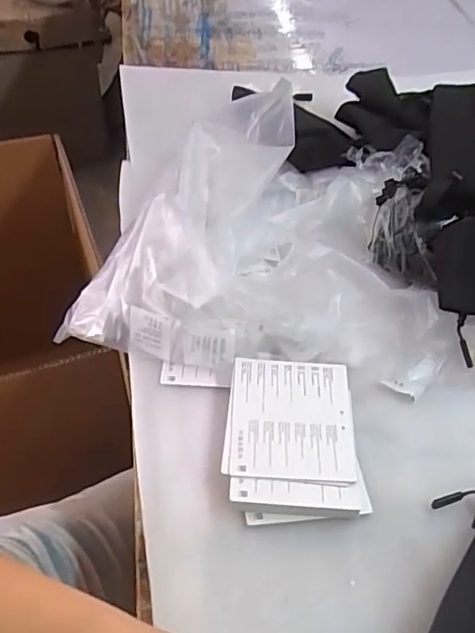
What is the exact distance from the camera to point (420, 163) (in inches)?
21.90

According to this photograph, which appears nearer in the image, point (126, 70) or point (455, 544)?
point (455, 544)

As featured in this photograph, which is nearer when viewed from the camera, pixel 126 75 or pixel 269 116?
pixel 269 116

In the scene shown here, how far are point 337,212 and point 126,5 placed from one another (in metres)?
0.67

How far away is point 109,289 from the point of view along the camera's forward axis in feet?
1.58

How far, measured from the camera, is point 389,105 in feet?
2.07

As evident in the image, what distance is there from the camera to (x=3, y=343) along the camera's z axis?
1.11 metres

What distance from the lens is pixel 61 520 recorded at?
0.47 metres

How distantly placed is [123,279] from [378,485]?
0.27 metres

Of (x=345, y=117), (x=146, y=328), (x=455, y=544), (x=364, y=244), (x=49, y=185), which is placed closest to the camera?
(x=455, y=544)

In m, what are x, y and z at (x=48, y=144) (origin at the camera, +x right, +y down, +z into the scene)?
(-0.319, -0.291, 0.957)

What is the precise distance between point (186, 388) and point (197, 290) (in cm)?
8.0

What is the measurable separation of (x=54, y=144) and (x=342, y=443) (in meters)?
0.77

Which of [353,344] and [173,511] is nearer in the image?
[173,511]

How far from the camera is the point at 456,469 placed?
417 millimetres

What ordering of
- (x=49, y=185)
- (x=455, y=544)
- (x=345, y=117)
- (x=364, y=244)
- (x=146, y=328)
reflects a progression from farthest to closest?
(x=49, y=185)
(x=345, y=117)
(x=364, y=244)
(x=146, y=328)
(x=455, y=544)

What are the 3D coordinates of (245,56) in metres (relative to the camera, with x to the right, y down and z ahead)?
(0.012, -0.390, 0.847)

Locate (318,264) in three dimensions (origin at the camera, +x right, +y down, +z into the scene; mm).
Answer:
(63, -41, 439)

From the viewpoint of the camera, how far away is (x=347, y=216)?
0.54 metres

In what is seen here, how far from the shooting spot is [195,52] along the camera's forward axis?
2.787 ft

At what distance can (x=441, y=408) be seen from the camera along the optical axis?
1.492ft

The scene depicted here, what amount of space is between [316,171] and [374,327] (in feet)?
0.81

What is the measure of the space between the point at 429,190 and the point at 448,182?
18 mm
